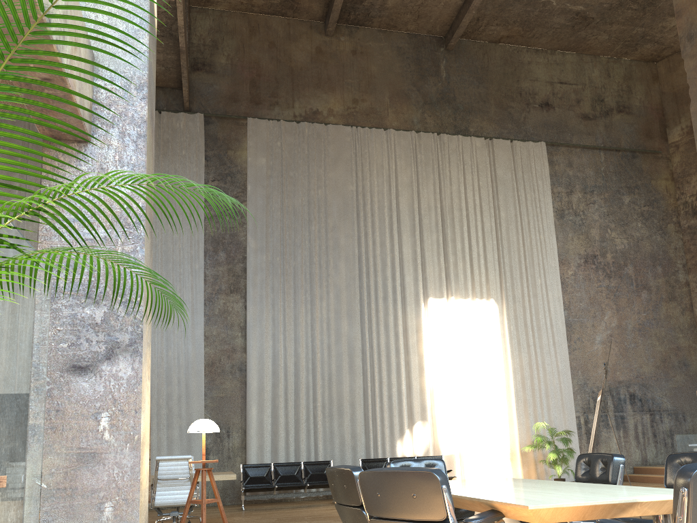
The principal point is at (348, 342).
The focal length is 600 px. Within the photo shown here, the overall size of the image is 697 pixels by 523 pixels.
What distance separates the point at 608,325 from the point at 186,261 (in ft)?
34.2

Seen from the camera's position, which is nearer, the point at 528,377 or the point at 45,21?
the point at 45,21

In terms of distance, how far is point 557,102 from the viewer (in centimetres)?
1611

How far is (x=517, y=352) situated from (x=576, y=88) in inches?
306

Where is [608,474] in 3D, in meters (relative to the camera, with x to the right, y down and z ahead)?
(2.00, 1.01, 4.59)

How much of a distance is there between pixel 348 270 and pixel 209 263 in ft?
10.2

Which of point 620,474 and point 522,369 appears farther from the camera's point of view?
point 522,369

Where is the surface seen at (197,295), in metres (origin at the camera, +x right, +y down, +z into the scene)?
(-3.25, -1.01, 12.84)

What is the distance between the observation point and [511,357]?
46.3 feet

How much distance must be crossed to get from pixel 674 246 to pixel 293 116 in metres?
10.6

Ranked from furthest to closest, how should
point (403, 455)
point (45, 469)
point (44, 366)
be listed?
1. point (44, 366)
2. point (403, 455)
3. point (45, 469)

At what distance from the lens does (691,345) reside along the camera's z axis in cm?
1561

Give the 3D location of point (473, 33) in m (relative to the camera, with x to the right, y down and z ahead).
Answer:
(3.26, -8.05, 15.61)

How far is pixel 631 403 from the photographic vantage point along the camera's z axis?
1490 cm

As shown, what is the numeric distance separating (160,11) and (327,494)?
978 cm

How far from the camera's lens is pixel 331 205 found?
13.9 m

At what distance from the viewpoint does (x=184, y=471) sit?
7.31m

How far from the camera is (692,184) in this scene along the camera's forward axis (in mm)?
16133

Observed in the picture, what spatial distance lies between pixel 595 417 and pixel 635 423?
9.15m

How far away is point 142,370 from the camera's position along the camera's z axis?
423 cm

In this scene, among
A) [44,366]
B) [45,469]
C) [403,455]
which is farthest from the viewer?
[44,366]

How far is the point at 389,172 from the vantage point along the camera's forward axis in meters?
14.4

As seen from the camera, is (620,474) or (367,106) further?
(367,106)
